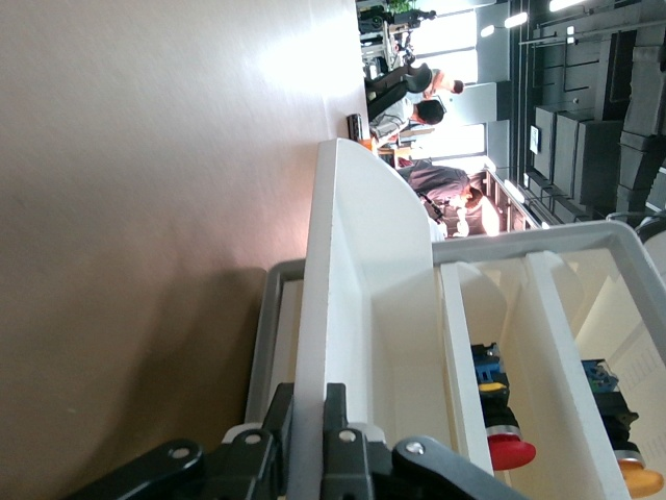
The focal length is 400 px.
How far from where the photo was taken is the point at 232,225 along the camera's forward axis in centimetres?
29.1

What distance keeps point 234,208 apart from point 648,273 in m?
0.295

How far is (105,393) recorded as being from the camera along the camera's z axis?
0.532ft

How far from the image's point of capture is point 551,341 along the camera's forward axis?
272 mm

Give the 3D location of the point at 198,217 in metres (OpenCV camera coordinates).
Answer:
(-0.084, -0.023, 0.245)

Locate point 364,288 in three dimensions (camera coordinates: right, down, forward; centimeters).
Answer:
(2.3, 2.7, 32.2)

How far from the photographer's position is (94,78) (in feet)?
0.561

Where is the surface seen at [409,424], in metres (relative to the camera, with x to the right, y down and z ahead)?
(0.063, 0.145, 0.343)

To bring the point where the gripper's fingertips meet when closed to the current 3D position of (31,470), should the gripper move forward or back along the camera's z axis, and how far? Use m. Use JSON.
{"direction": "back", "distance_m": 0.034}

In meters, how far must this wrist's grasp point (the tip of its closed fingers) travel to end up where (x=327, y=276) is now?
0.054

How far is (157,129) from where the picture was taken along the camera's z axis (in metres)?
0.213

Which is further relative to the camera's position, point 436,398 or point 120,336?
point 436,398

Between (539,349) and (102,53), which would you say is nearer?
(102,53)

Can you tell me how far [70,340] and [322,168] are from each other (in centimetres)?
14.1

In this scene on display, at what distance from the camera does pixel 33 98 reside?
0.143 metres

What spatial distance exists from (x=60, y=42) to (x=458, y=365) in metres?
0.272

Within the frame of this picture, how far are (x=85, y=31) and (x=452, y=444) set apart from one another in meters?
0.332

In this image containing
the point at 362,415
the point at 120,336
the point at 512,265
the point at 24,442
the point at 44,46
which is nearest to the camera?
the point at 24,442

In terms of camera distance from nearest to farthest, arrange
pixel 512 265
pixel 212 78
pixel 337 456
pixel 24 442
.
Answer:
pixel 337 456 → pixel 24 442 → pixel 212 78 → pixel 512 265

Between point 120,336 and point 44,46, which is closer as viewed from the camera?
point 44,46

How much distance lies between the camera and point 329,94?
0.732 m

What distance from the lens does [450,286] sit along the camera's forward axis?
31.1cm

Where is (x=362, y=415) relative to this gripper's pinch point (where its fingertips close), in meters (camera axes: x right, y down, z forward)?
(0.027, 0.039, 0.089)

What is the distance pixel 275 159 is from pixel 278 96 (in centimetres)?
8.0

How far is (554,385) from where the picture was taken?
268 mm

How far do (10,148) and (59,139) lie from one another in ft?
0.070

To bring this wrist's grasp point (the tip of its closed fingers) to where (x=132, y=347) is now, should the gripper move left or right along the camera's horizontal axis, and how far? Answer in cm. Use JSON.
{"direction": "left", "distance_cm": 8.1}
